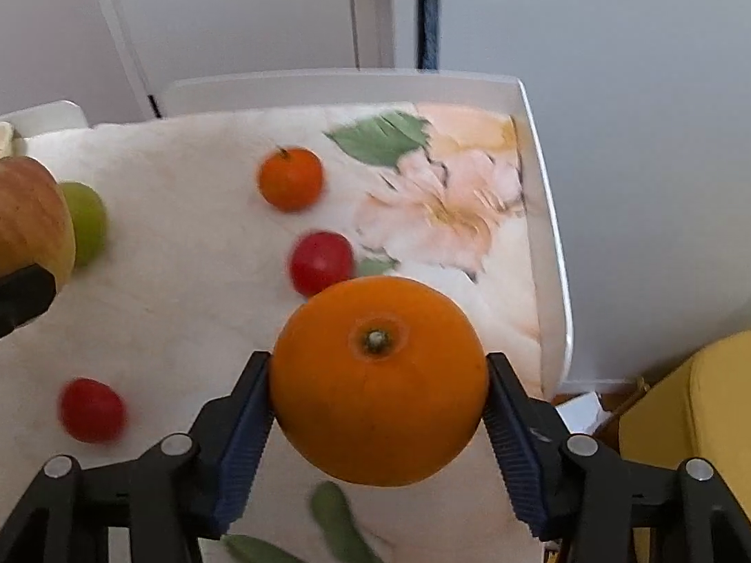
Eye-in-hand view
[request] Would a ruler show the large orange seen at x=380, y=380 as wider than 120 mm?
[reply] no
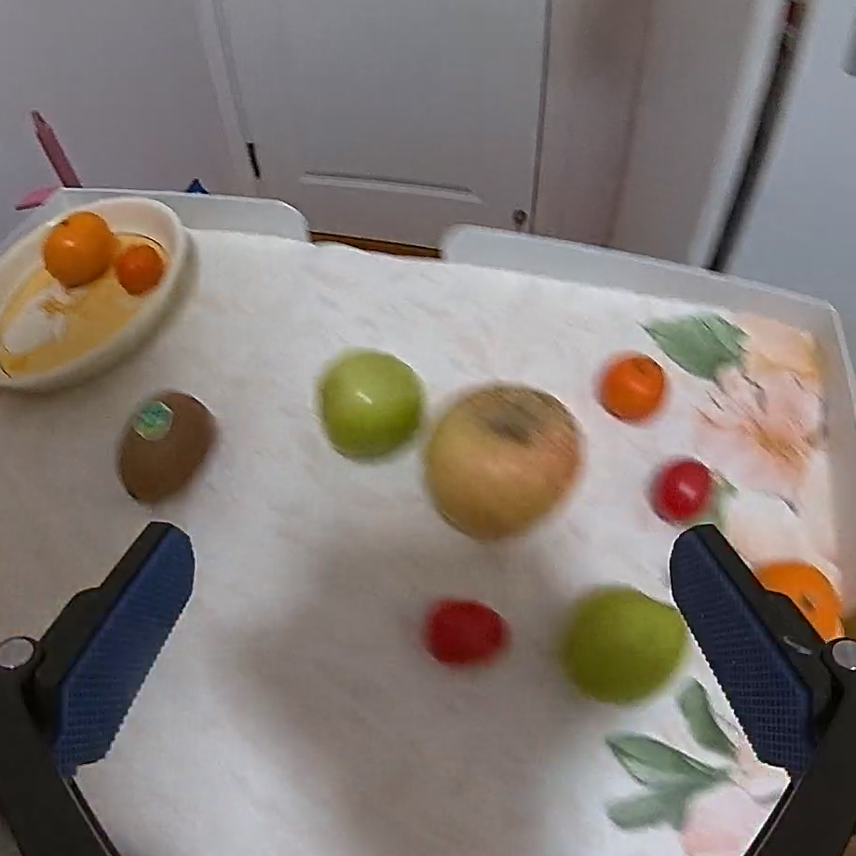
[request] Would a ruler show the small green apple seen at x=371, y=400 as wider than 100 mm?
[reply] no
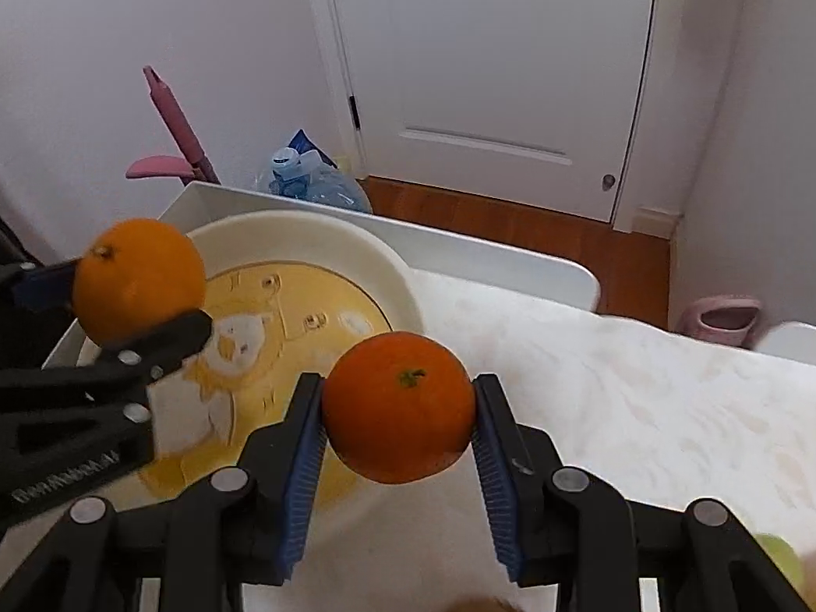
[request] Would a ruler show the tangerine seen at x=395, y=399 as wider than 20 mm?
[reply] yes
